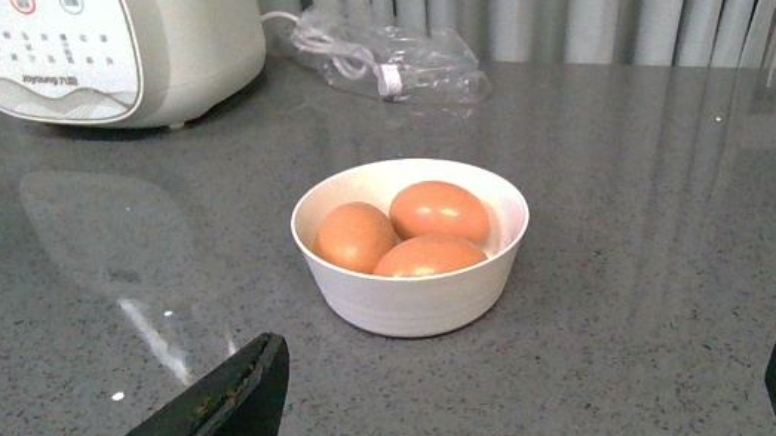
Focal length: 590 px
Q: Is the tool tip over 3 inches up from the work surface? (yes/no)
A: Yes.
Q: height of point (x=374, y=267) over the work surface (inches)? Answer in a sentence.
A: Relative to the work surface, the height of point (x=374, y=267) is 1.2 inches.
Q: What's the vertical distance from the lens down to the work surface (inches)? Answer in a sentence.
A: The lens's height over the work surface is 7.8 inches.
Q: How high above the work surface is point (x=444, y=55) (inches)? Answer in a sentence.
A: Measured up from the work surface, point (x=444, y=55) is at 1.5 inches.
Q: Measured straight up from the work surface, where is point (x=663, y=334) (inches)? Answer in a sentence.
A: Point (x=663, y=334) is 0.0 inches above the work surface.
